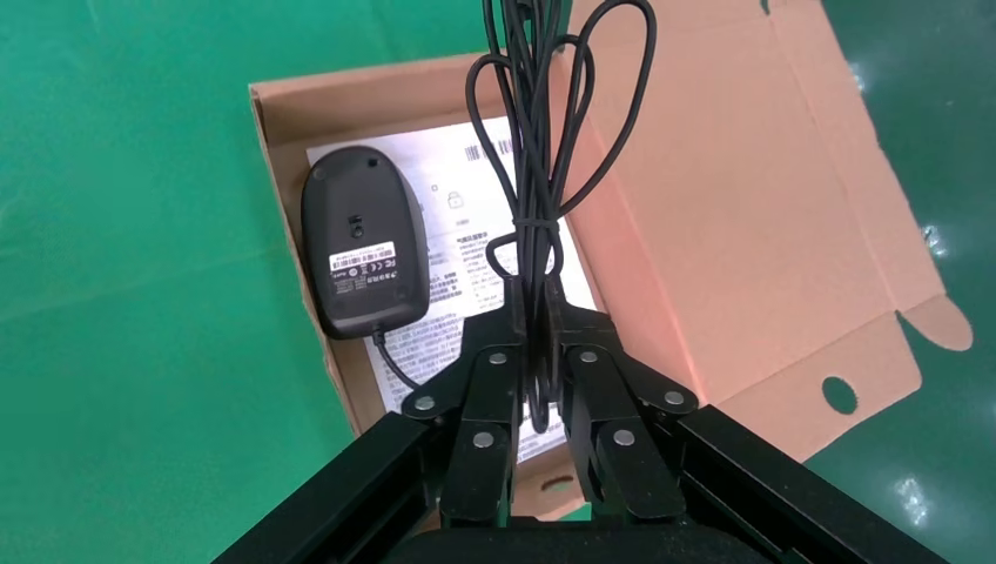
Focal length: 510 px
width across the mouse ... 6.3 cm
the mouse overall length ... 10.2 cm
